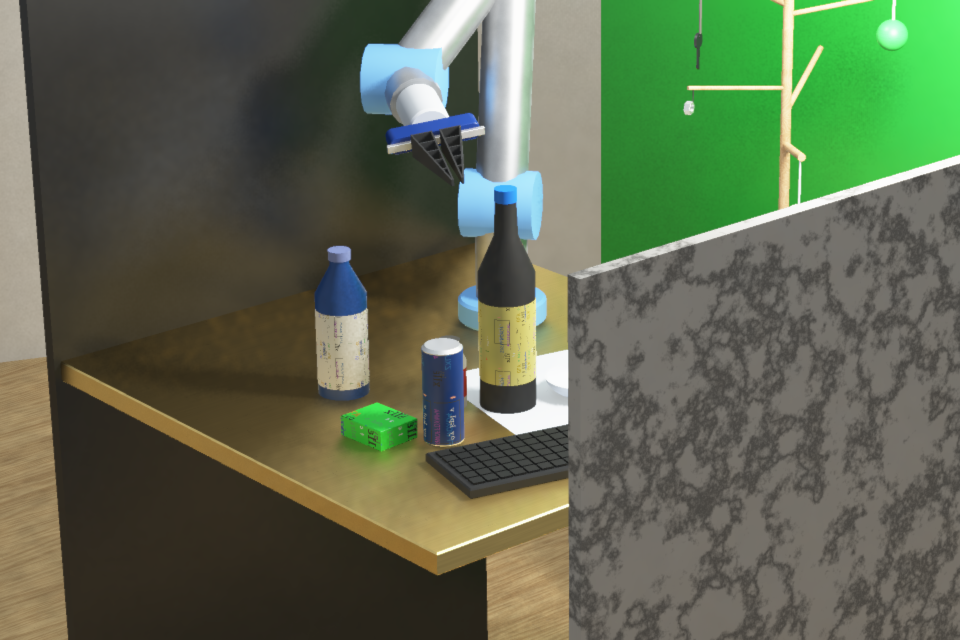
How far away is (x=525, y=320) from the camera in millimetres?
3568

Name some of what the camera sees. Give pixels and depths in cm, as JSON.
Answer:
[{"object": "bottle", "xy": [507, 315], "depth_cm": 355.6}, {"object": "can", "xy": [442, 392], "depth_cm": 347.2}]

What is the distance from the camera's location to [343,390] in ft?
11.991

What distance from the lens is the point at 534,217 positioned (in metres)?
3.857

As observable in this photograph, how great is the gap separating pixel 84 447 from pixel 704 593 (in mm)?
1118

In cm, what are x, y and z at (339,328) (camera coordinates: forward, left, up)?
(362.3, 18.7, -1.1)

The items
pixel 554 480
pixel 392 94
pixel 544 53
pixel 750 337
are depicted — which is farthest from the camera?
pixel 544 53

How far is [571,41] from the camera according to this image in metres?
6.129

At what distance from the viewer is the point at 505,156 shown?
12.607 feet

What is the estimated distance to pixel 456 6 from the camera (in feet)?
12.466

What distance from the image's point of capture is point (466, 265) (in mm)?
4163

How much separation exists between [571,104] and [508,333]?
2669 millimetres

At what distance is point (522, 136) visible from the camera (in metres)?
3.853

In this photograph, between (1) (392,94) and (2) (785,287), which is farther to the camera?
(1) (392,94)

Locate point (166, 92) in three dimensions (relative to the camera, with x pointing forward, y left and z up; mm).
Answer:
(3809, 438, 318)

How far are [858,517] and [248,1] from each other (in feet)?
3.914

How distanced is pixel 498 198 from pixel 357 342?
0.287 metres

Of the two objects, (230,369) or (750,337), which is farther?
(230,369)
